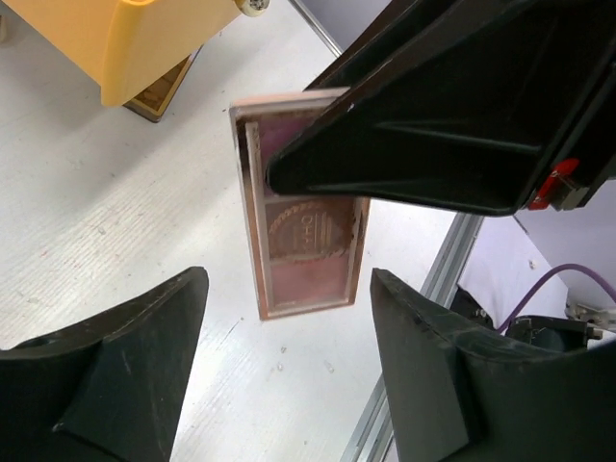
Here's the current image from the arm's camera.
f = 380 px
**Question:** The surface at 33,128 is how far from the camera?
**Answer:** 11.0 inches

**Question:** how far the surface at 264,251 from the surface at 33,128
**Answer:** 9.7 inches

**Question:** Does the gap between the lens and the surface at 192,142 exceed 30 inches?
**Answer:** no

